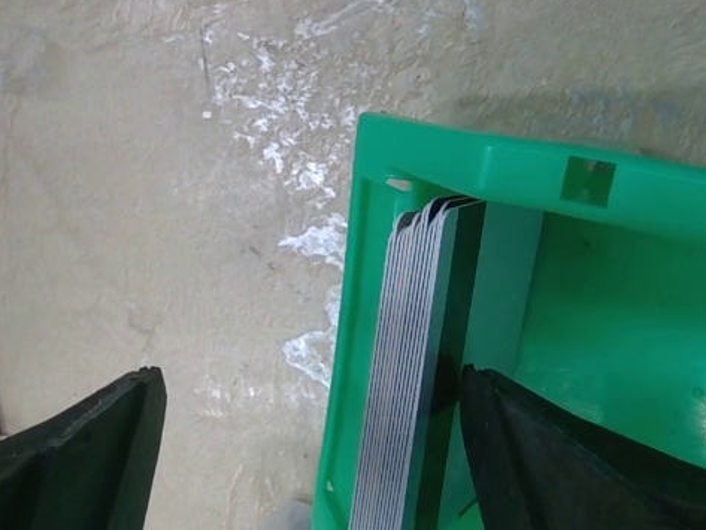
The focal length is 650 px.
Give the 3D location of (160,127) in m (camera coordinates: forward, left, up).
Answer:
(0.217, 0.066, 0.047)

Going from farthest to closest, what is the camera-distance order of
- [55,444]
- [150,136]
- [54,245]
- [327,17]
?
1. [54,245]
2. [150,136]
3. [327,17]
4. [55,444]

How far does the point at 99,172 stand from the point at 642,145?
178 mm

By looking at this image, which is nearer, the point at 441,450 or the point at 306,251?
the point at 441,450

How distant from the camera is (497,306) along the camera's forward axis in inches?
6.25

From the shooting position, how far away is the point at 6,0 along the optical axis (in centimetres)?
22.9

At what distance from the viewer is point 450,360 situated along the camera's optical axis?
0.465 ft

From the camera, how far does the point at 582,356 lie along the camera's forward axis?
0.178 meters

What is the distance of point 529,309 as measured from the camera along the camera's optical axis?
180 millimetres

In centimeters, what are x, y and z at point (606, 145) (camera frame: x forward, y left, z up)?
(16.8, -6.5, 3.1)

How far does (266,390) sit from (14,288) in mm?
120

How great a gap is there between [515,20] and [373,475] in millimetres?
119

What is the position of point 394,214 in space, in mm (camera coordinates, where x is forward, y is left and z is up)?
(142, -9, 11)

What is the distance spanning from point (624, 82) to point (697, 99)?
0.056ft

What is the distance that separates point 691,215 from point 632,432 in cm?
10.5

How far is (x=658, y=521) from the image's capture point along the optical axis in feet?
0.219

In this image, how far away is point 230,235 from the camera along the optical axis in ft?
0.708

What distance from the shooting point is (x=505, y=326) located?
0.547ft

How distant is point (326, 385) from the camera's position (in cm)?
21.5

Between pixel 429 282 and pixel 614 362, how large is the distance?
0.075 meters

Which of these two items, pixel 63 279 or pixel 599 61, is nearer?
pixel 599 61

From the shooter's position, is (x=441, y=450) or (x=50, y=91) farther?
(x=50, y=91)

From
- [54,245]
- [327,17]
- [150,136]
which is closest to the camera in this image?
[327,17]
